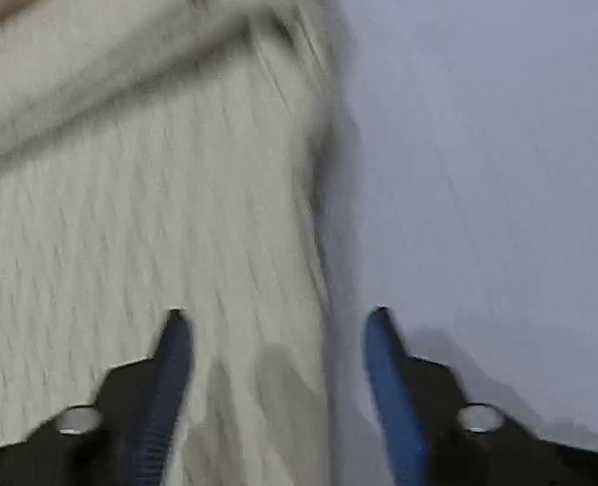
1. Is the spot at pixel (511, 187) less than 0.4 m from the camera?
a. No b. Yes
b
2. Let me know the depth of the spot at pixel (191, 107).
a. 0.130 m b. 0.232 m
b
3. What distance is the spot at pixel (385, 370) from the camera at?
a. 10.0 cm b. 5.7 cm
a
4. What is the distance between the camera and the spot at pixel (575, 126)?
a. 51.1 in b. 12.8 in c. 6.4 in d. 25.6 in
c
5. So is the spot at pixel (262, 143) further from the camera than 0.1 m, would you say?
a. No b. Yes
b
